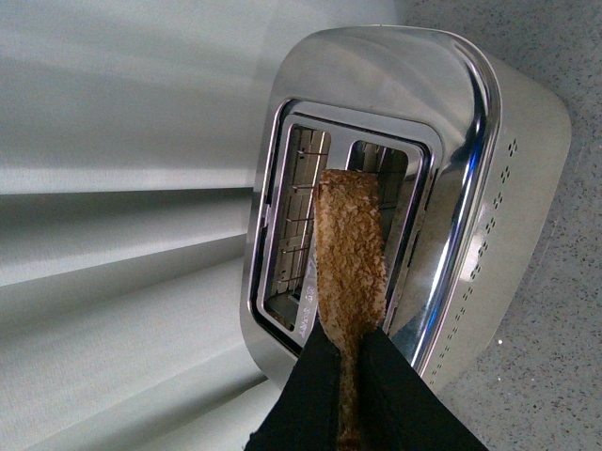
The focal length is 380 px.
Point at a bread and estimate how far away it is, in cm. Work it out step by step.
Pixel: (350, 258)
Edges: (319, 311), (384, 308)
Size in pixels = sqrt((384 - 319)^2 + (311 - 308)^2) = 65 px
Actual size ≈ 1.5 cm
Distance from the camera = focal length * actual size / size in pixels = 380 * 1.5 / 65 = 8.8 cm
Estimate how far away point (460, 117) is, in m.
0.161
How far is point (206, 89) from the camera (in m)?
0.334
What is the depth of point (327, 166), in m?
0.220
